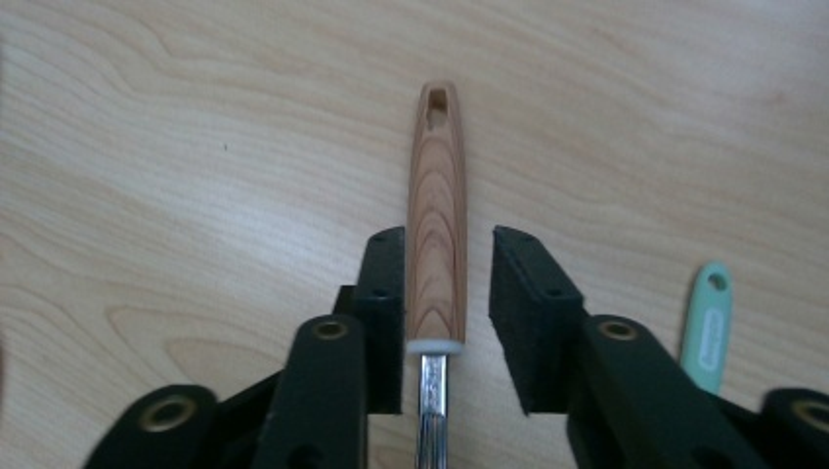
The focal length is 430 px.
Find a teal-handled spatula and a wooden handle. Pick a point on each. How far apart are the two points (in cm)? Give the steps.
Teal-handled spatula: at (708, 327), depth ≈ 16.2 cm
Wooden handle: at (436, 213), depth ≈ 16.2 cm
Difference across the image ≈ 11.3 cm
Depth difference = 16.2 - 16.2 = 0.0 cm
Total distance = √(difference across the image² + depth difference²) = √(11.3² + 0.0²) = 11.3 cm
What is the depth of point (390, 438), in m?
0.15
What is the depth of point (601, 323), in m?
0.07
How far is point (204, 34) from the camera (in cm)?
21.4
